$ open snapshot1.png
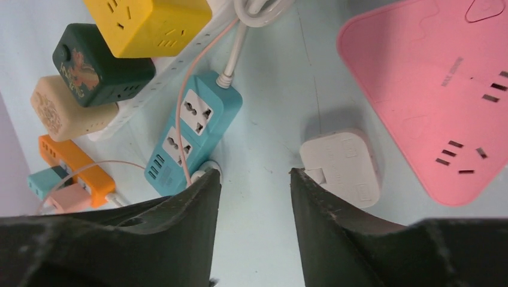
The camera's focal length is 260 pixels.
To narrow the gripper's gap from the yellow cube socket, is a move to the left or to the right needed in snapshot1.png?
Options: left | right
left

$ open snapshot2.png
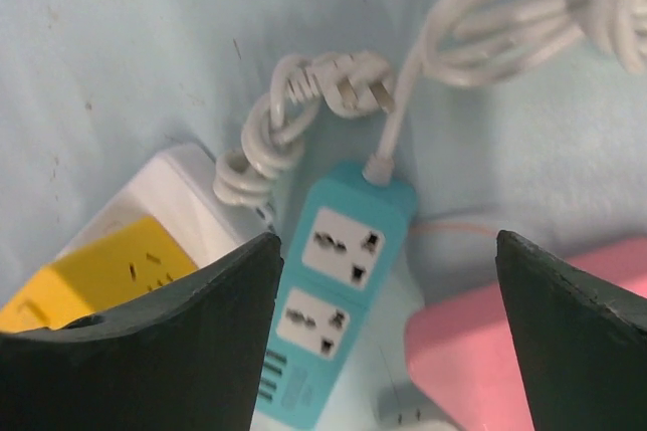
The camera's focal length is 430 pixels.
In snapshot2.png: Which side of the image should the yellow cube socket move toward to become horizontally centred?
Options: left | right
right

